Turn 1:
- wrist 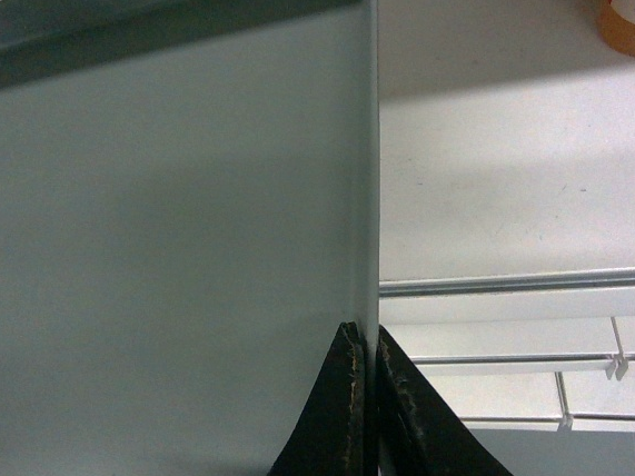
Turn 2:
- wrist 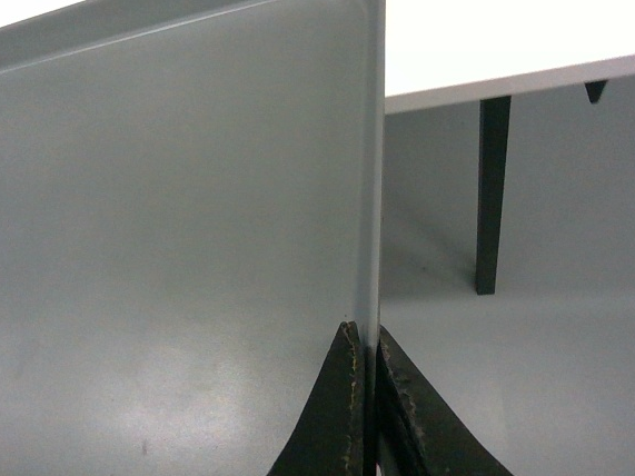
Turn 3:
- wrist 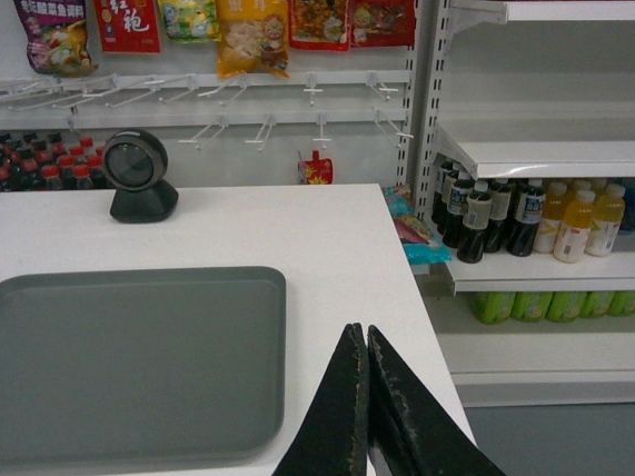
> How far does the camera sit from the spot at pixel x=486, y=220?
The spot at pixel x=486, y=220 is at a depth of 1.080 m.
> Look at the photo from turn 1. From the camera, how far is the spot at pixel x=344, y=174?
The z-distance from the camera to the spot at pixel x=344, y=174 is 0.124 m.
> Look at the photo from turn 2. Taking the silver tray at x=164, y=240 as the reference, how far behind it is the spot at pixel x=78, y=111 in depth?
The front-to-back separation from the silver tray at x=164, y=240 back to the spot at pixel x=78, y=111 is 0.048 m.
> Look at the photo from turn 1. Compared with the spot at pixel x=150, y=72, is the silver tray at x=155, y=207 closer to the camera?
Yep.
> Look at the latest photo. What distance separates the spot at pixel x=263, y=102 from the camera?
The camera is separated from the spot at pixel x=263, y=102 by 1.167 m.
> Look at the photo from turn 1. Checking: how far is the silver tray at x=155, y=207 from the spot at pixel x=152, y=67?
distance from the silver tray at x=155, y=207 to the spot at pixel x=152, y=67 is roughly 0.064 m
